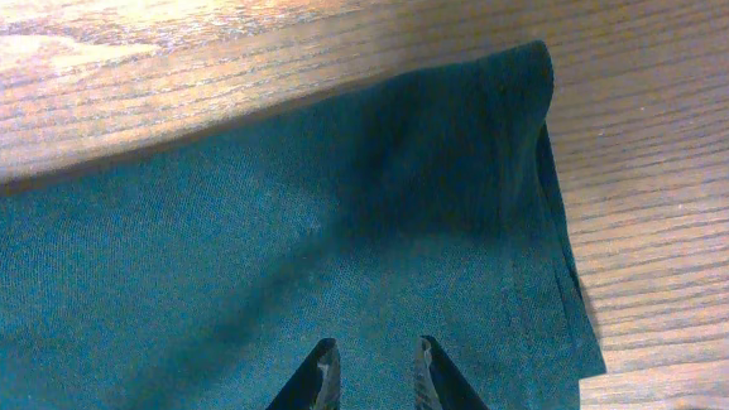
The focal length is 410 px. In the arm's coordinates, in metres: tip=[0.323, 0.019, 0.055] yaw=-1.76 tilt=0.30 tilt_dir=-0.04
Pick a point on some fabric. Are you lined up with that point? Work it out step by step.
Fabric: at (353, 222)
Where the gripper would land: (385, 289)
Error right in the picture ≈ -0.012 m
Error up in the picture ≈ 0.026 m
Picture right, in the arm's axes = (cos(yaw), sin(yaw)) = (cos(-1.76), sin(-1.76)) = (-0.188, -0.982)
Picture up, in the arm's axes = (-sin(yaw), cos(yaw)) = (0.982, -0.188)
Move = error right × picture right + error up × picture up = -0.012 × (-0.188, -0.982) + 0.026 × (0.982, -0.188) = (0.028, 0.007) m
Goal = tip + move = (0.323, 0.019) + (0.028, 0.007) = (0.351, 0.026) m
Length of the move = √(0.028² + 0.007²) = 0.029 m
Lined up (within 0.02 m)? 0.029 ≥ 0.02, so no
